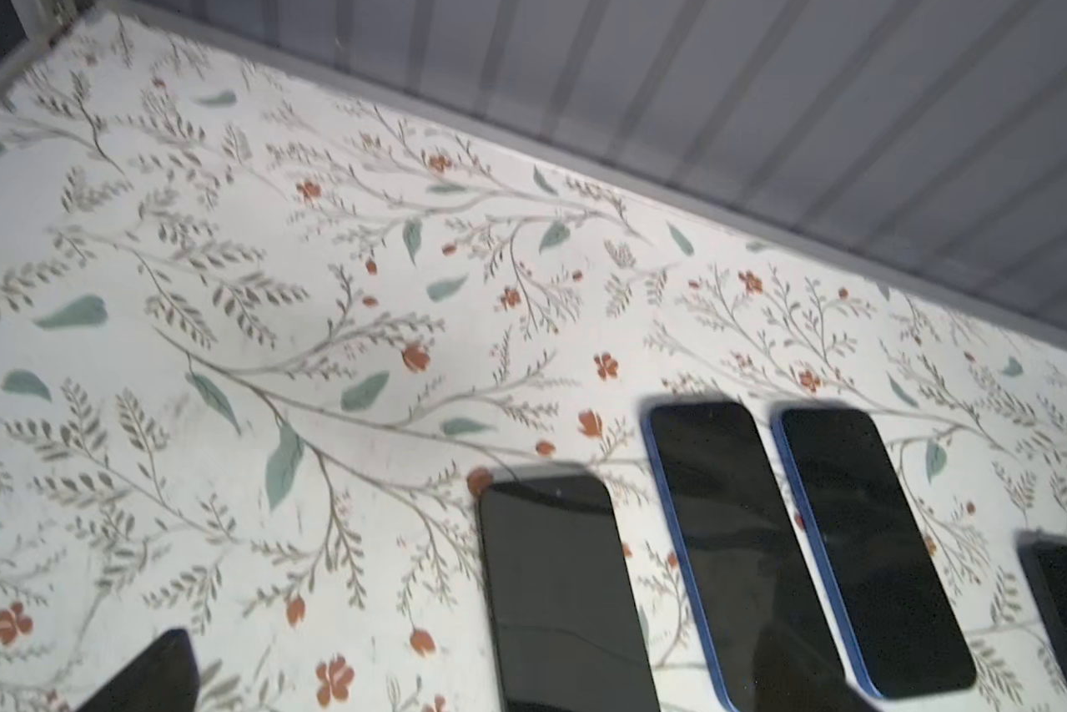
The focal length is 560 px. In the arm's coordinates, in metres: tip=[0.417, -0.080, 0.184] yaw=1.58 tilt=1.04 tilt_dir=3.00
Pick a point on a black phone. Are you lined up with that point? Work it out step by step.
Black phone: pixel (744, 570)
Where the gripper would land, going straight down: (368, 686)
Gap right in the image: about 0.188 m
Gap up in the image: about 0.049 m
Image right, in the arm's axes = (cos(yaw), sin(yaw)) = (cos(1.58), sin(1.58)) = (-0.009, 1.000)
Image up, in the arm's axes = (-sin(yaw), cos(yaw)) = (-1.000, -0.009)
Move = gap right * image right + gap up * image up = 0.188 * (-0.009, 1.000) + 0.049 * (-1.000, -0.009) = (-0.051, 0.188) m
New position = tip + move = (0.417, -0.080) + (-0.051, 0.188) = (0.366, 0.108) m
Length of the move = sqrt((-0.051)^2 + 0.188^2) = 0.195 m
Lined up (within 0.02 m)? 0.195 >= 0.02, so no
